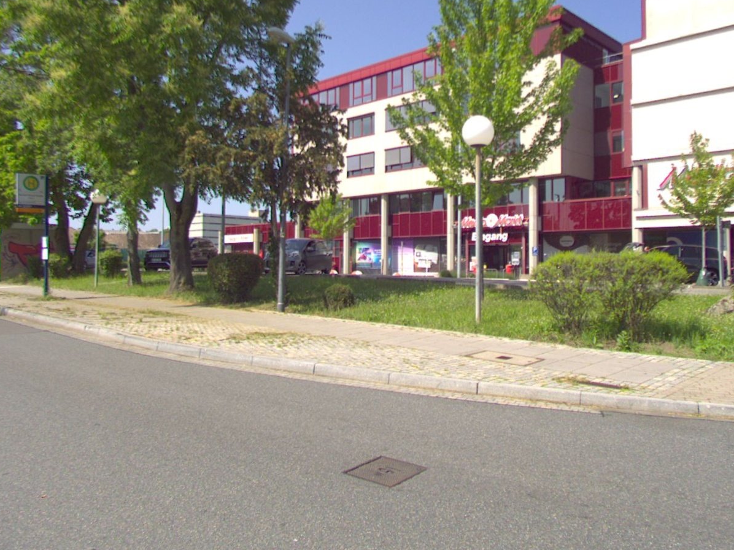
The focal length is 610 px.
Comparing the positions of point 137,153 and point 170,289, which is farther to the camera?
point 170,289

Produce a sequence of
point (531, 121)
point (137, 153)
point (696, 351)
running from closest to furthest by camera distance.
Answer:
point (696, 351)
point (531, 121)
point (137, 153)

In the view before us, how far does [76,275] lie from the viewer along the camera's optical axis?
98.6 ft

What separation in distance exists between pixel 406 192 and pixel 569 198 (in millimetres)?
14292

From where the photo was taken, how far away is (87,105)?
14618 millimetres

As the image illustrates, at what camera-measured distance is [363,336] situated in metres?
9.82

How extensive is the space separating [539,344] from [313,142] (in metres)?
7.31

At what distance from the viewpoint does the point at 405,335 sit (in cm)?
981

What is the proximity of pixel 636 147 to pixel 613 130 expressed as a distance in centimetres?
614

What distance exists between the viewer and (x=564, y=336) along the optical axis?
9.27m

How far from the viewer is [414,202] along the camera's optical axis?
57.3 metres

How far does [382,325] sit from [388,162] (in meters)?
42.6

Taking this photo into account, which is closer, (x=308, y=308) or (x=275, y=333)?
(x=275, y=333)

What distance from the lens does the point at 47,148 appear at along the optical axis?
80.9 feet

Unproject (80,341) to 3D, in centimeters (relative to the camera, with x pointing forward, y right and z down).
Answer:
(1033, -473, 106)

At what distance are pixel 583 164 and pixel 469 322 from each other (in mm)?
37088

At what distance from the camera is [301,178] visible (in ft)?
43.3

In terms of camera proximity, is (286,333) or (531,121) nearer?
(286,333)

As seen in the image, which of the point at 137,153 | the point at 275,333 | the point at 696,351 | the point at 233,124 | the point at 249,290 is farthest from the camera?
the point at 137,153

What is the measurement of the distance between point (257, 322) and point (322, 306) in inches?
101

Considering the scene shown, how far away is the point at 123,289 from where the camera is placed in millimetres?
21686

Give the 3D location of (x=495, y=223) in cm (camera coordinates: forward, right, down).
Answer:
(4564, 971, -377)

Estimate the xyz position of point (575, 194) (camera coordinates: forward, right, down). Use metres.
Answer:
(42.58, 14.72, -5.52)
